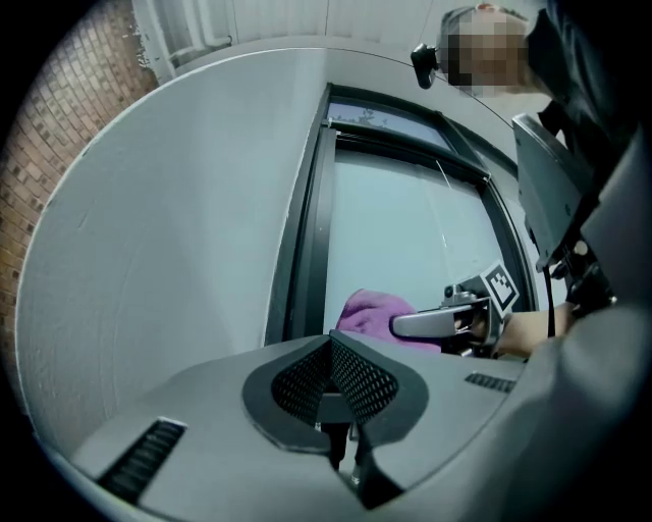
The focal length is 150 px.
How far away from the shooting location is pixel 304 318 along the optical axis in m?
0.26

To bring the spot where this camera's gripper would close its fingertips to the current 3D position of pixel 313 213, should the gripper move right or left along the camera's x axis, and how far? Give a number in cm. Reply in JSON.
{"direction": "left", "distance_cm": 3.9}

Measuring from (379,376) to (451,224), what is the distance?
60.3cm

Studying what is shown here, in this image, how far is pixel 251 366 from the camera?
0.06 meters

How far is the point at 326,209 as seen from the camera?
1.116 feet

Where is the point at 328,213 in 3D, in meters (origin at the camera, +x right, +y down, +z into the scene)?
(0.002, -0.108, 0.337)

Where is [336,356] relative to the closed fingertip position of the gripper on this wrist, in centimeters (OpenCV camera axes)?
(-0.2, 1.2, -1.5)

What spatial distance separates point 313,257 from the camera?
11.88 inches

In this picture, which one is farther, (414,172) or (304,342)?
(414,172)

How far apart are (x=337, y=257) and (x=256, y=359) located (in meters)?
0.32

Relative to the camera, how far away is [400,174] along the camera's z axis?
517 mm

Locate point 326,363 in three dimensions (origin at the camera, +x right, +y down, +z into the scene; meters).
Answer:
(-0.001, 0.073, 0.097)

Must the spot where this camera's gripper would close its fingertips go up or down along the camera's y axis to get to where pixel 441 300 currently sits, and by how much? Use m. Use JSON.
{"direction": "down", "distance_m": 0.053}

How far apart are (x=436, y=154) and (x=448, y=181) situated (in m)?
0.14

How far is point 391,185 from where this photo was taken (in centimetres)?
49.0

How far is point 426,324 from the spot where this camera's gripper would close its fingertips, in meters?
0.12

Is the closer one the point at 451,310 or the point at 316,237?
the point at 451,310

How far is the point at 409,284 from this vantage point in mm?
367

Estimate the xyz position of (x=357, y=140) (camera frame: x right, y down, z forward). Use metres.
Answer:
(0.112, -0.464, 0.494)

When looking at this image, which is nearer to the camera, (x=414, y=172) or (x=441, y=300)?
(x=441, y=300)

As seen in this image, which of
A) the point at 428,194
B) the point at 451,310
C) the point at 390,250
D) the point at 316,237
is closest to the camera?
the point at 451,310

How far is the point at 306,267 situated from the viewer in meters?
0.29

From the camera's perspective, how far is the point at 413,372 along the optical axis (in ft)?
0.18

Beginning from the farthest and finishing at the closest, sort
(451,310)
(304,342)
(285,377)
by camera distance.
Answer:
(451,310), (304,342), (285,377)

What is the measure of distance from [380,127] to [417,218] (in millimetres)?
406

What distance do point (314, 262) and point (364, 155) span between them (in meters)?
0.53

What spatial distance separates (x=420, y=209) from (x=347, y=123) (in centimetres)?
42.0
